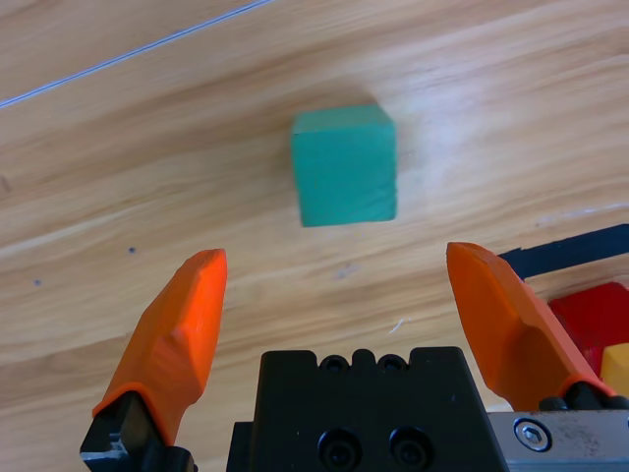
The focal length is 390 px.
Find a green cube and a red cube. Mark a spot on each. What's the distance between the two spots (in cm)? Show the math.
Green cube: at (344, 165), depth ~ 15.1 cm
Red cube: at (595, 313), depth ~ 21.1 cm
Offset in the image plane ~ 15.9 cm
Depth offset = 21.1 - 15.1 = 6.0 cm
Total distance = sqrt(offset in the image plane**2 + depth offset**2) = sqrt(15.9**2 + 6.0**2) = 17.0 cm
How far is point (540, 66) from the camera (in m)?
0.170
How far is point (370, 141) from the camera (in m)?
0.147
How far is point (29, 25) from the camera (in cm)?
16.6
